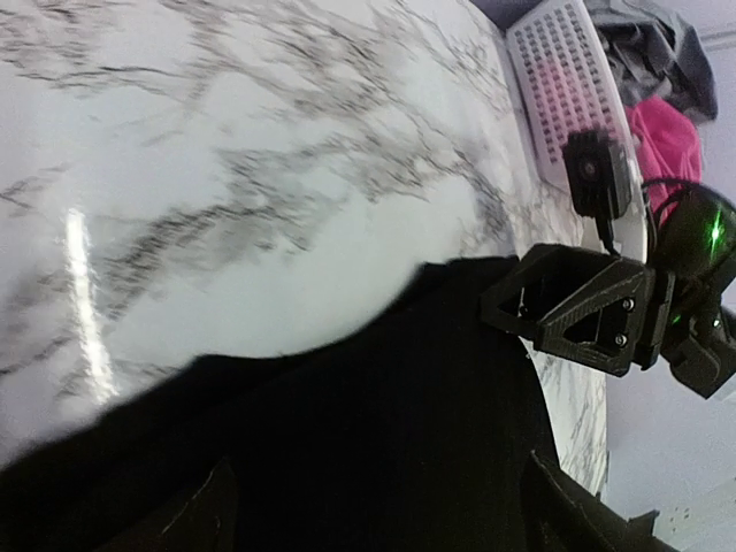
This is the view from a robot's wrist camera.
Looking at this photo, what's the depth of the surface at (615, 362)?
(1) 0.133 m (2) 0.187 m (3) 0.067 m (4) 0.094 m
(2)
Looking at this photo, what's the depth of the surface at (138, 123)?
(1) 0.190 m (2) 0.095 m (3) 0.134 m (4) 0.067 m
(2)
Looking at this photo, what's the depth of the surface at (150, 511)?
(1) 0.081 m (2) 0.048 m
(1)
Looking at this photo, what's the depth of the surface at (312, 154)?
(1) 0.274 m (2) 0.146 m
(2)
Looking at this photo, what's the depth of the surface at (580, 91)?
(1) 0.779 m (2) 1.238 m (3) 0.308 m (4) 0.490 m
(3)
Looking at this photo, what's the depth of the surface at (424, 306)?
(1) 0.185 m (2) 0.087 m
(1)
